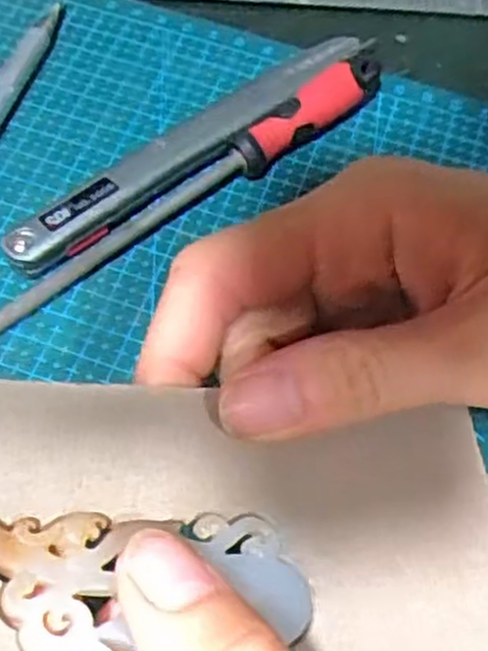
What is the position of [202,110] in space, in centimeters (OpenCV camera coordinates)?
(-1.4, -7.2, 26.4)

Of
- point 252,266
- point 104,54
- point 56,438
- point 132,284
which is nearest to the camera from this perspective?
point 56,438

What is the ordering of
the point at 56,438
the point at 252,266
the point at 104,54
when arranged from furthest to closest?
the point at 104,54 > the point at 252,266 > the point at 56,438

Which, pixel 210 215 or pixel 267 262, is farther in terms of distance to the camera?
pixel 210 215

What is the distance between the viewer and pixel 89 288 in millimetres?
232

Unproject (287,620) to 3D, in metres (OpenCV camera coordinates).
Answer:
(0.008, 0.056, 0.148)

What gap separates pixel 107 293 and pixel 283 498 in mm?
98

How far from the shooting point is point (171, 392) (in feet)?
0.529

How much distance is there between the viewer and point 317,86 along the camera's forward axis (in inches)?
10.07

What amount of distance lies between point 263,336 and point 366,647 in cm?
6.9

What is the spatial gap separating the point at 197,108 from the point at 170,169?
35mm

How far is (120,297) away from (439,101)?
0.134 metres

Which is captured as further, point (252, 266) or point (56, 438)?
point (252, 266)

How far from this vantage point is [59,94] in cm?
26.9

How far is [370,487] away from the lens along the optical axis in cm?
16.8

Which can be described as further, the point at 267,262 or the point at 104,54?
the point at 104,54

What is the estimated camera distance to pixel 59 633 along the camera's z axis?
0.419ft

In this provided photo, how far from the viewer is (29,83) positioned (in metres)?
0.270

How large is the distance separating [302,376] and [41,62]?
0.173 metres

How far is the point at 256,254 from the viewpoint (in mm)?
167

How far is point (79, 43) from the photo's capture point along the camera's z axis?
0.282 m

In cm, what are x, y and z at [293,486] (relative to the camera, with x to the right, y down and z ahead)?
(1.0, 3.4, 16.2)

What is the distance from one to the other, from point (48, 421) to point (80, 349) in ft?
0.251
